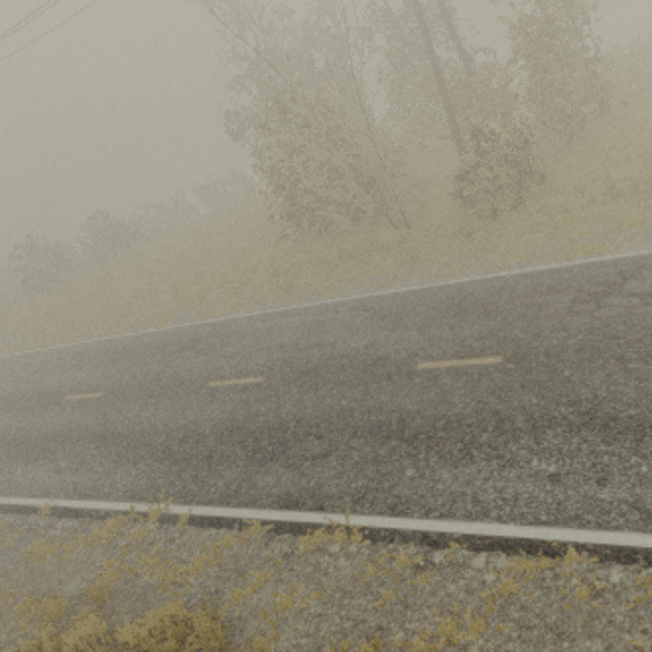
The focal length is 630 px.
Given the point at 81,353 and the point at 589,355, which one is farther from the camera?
the point at 81,353

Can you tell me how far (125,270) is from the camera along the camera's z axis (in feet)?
105

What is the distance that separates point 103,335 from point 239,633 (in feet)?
54.0

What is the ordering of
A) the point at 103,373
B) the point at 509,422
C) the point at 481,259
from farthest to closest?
1. the point at 103,373
2. the point at 481,259
3. the point at 509,422

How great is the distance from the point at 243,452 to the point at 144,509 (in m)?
2.05

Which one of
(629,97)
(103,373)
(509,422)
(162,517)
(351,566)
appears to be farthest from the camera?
(629,97)

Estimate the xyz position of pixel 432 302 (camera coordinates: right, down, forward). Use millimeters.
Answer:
(2532, -563, 14427)

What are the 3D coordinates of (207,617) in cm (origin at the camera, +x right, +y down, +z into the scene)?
(-152, 390, 888)

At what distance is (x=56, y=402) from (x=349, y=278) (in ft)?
29.9

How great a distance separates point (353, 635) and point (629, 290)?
25.1 feet

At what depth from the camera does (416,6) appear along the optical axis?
18.7 meters

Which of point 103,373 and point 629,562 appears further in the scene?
point 103,373

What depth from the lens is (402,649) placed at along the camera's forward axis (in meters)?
7.49

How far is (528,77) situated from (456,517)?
15.1 meters

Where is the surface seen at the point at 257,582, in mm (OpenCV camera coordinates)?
(-946, 3758, 9617)

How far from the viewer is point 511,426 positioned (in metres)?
9.49

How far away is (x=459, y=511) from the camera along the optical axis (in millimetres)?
8638

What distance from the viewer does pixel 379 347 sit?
1355 centimetres

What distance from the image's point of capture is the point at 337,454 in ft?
36.1

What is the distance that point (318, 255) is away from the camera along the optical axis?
20847 millimetres

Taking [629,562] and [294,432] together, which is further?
[294,432]

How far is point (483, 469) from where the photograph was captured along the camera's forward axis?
29.6ft
